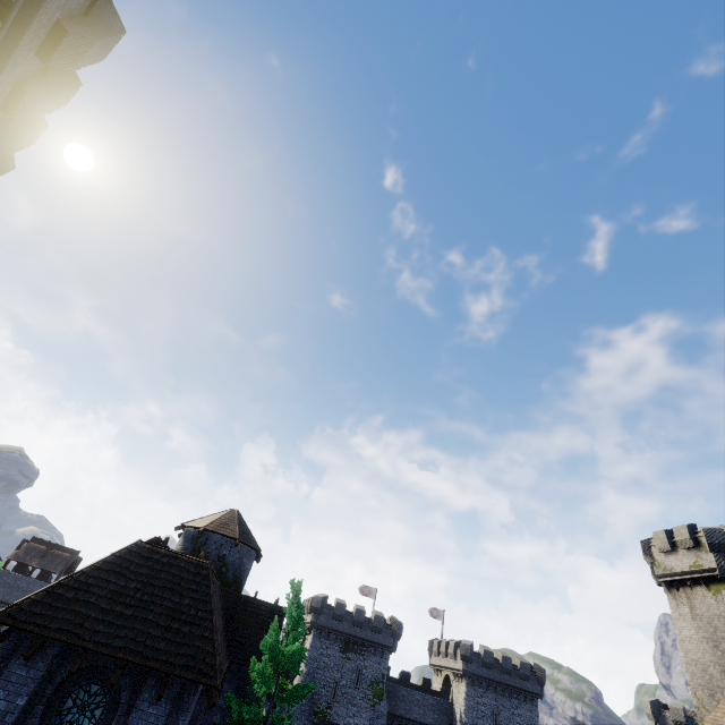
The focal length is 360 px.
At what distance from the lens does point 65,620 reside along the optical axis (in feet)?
37.5

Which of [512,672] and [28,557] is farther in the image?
[512,672]

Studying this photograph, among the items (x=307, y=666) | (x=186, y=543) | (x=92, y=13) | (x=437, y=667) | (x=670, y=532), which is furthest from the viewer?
(x=437, y=667)

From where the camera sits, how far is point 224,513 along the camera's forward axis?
26781 mm

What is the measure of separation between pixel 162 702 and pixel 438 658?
2118 inches

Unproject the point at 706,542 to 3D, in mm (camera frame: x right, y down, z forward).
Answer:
(29076, 15184, 30656)

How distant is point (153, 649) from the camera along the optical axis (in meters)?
11.5

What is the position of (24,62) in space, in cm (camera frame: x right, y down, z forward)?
(-834, -739, 894)

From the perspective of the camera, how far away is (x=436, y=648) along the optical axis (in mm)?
51656

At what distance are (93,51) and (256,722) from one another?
21744mm

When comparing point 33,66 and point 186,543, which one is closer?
point 33,66

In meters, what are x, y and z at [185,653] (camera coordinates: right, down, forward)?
(-5.75, 9.42, 11.75)

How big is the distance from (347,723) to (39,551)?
1635 inches

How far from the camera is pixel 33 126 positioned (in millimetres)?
11789

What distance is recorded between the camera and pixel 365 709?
4062 centimetres

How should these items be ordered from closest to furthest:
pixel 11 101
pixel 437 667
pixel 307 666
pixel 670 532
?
pixel 11 101, pixel 670 532, pixel 307 666, pixel 437 667

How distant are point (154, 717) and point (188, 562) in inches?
181

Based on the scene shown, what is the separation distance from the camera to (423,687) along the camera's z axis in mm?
48281

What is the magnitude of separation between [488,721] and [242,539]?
1655 inches

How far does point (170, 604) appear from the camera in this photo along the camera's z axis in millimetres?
12875

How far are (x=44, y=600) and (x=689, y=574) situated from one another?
147 ft

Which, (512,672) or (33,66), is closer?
(33,66)

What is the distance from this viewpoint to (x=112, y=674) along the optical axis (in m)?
11.3
